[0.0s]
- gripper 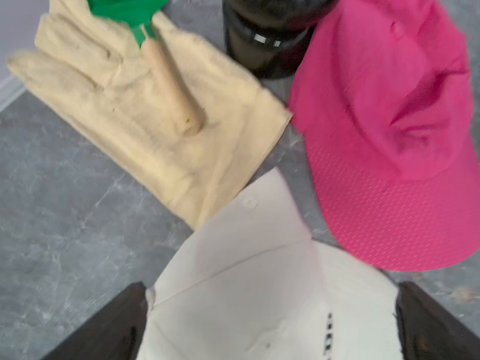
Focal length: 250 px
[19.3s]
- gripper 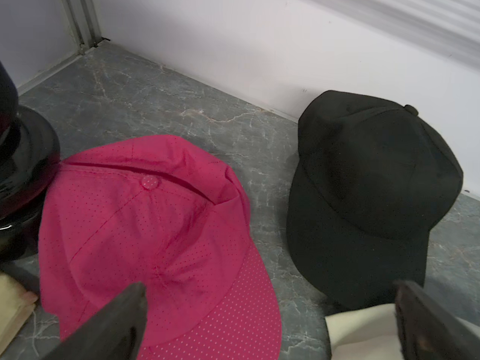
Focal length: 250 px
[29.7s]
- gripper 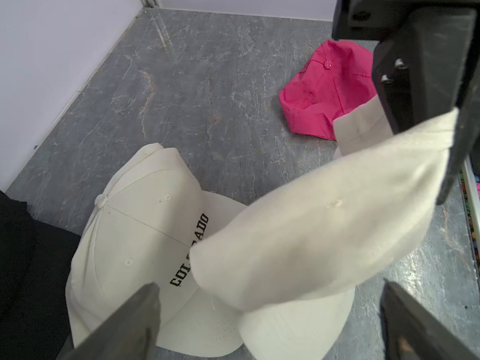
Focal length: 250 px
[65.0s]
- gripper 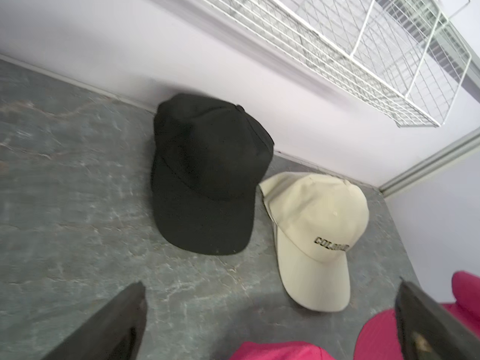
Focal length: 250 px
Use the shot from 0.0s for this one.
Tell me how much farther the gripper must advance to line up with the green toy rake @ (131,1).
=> I'd say 21.3 centimeters.
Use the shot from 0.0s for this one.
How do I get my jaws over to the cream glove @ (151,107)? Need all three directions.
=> Go 10.5 centimeters to the left, 1.7 centimeters up and 16.5 centimeters forward.
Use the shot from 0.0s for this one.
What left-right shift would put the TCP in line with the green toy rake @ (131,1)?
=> It's 12.6 centimeters to the left.
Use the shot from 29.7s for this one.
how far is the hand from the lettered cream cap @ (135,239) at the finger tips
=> I'd put it at 20.7 centimeters.
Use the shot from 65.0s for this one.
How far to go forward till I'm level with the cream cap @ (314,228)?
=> About 28.1 centimeters along the axis.
